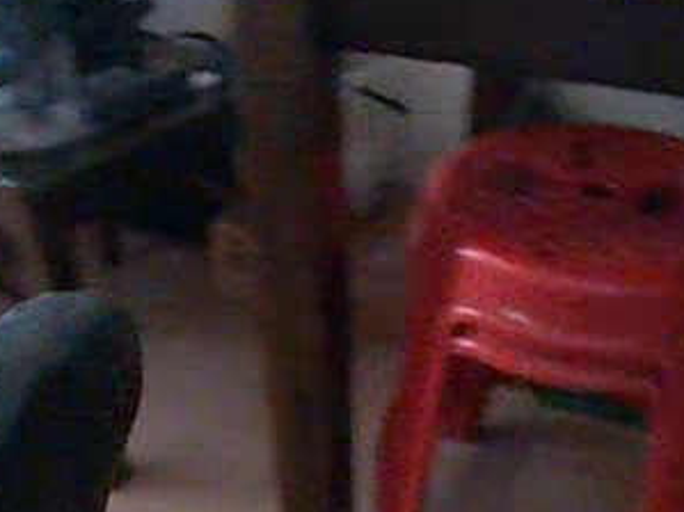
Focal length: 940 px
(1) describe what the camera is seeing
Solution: A blurry, dim indoor view with a red plastic stool on the right, a dark brown upright post in the middle, a rounded dark grey-green shape at lower left and a cluttered table behind it.
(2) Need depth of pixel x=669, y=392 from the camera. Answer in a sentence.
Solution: The estimated depth of pixel x=669, y=392 from the camera is 67.0 cm.
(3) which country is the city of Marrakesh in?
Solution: Marrakesh is in Morocco.
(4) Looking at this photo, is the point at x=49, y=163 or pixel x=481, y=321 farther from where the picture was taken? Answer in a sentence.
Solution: Ranking the point at x=49, y=163 and pixel x=481, y=321 by depth, the farther comes out as the point at x=49, y=163.
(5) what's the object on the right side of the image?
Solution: a red plastic stool
